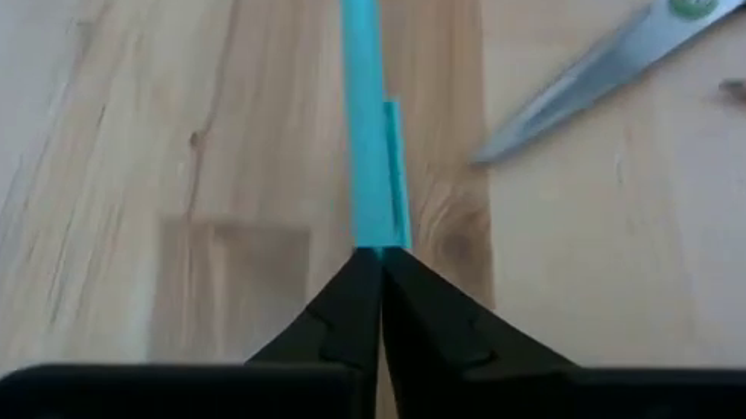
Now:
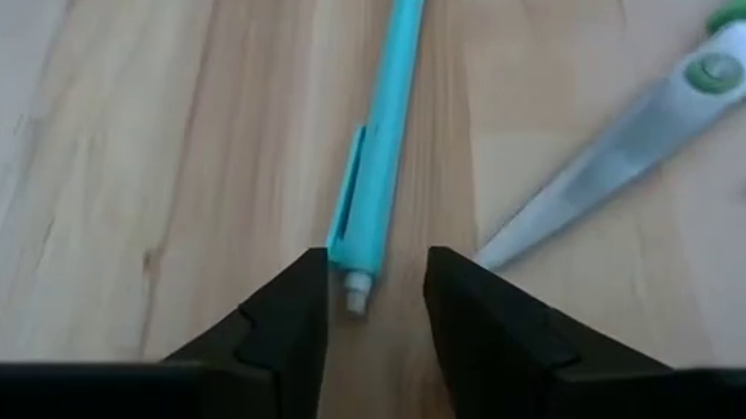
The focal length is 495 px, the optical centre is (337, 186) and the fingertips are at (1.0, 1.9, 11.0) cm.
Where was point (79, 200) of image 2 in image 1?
[130, 87]
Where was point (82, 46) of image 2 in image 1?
out of view
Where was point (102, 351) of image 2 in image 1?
[151, 226]
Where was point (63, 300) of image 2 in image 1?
[117, 173]
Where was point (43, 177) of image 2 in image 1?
[94, 69]
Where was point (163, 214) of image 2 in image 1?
[208, 99]
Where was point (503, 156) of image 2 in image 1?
[510, 65]
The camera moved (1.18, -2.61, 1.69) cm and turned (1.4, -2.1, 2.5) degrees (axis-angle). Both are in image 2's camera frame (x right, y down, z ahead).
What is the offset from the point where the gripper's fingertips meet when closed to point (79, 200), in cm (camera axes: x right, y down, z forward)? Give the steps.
Same point in image 1: (130, 87)
Lens distortion: small
Corrected for the turn = (130, 87) rotated by (-1.4, 2.1, -2.5) degrees = (148, 109)
Shift in y = 109 - 200 = -91 px
Pixels from centre = 109 - 186 = -77 px
Depth = (focal length * move down - pixels from centre * move ahead) / shift = (495 * (-2.61) - (-77) * 1.69) / (-91) = (-1291.95 - (-130.13)) / (-91) = -1161.82 / (-91) = 12.8 cm
Right of the camera = (x - centre x) * depth / focal length = (79 - 337) * 12.8 / 495 = -6.7 cm
Down from the camera = (y - centre y) * depth / focal length = (200 - 186) * 12.8 / 495 = 0.4 cm
Offset = (right, down, depth) - fingertips = (-6.7, 0.4, 12.8) - (1.0, 1.9, 11.0) = (-7.7, -1.5, 1.8) cm
Is that point where the fingertips would close? no
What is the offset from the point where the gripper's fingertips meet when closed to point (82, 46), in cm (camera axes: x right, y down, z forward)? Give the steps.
Same point in image 1: out of view, so can't triangulate
Estimated depth ~ 15.6 cm
Right of the camera = (x - centre x) * depth / focal length = (82 - 337) * 15.6 / 495 = -8.0 cm
Down from the camera = (y - centre y) * depth / focal length = (46 - 186) * 15.6 / 495 = -4.4 cm
Offset = (right, down, depth) - fingertips = (-8.0, -4.4, 15.6) - (1.0, 1.9, 11.0) = (-9.0, -6.3, 4.6) cm
Is that point where the fingertips would close? no
